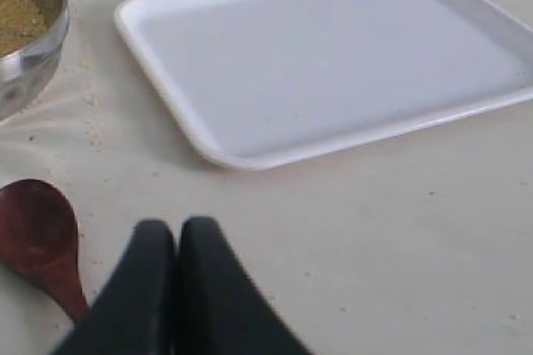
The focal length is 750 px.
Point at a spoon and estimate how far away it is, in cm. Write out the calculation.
Location: (28, 218)
Opposite edges: (21, 276), (74, 213)
Size in pixels = √((74 − 21)² + (276 − 213)²) = 82 px
Real size ≈ 4.0 cm
Distance = focal length × real size ÷ size in pixels = 750 × 4.0 ÷ 82 = 36.6 cm
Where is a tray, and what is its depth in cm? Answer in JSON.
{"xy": [279, 69], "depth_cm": 48.3}
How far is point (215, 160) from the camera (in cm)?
40.0
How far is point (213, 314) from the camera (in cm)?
8.7
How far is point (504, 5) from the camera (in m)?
0.562
